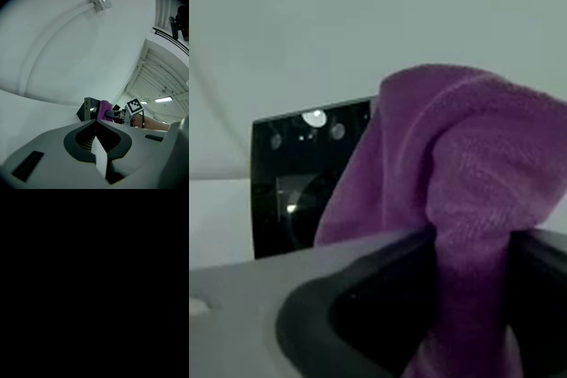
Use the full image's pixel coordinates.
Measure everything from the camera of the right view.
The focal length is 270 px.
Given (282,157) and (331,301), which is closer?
(331,301)

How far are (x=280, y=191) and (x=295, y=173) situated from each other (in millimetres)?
16

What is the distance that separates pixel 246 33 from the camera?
0.284 m

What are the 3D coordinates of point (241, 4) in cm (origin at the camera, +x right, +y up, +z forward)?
(-16.6, 18.5, 26.0)

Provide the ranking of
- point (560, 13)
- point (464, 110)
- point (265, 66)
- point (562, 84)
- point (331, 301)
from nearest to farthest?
point (331, 301)
point (464, 110)
point (560, 13)
point (562, 84)
point (265, 66)

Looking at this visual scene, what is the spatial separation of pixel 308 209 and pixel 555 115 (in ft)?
0.454

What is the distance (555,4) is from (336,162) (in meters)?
0.262

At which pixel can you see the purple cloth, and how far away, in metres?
[469, 140], 0.094 metres

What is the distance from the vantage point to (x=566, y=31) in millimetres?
212

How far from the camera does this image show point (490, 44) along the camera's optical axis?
0.242 m

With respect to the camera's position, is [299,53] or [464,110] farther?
[299,53]

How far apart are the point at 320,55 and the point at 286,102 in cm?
8.4

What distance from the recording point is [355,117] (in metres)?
0.157

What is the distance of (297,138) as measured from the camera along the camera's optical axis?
17.1 cm

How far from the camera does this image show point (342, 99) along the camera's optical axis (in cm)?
32.4

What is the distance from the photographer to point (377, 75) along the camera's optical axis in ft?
0.960

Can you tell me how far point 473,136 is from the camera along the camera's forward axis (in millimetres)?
93

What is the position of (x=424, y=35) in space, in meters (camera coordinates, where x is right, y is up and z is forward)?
(0.041, 0.155, 0.249)
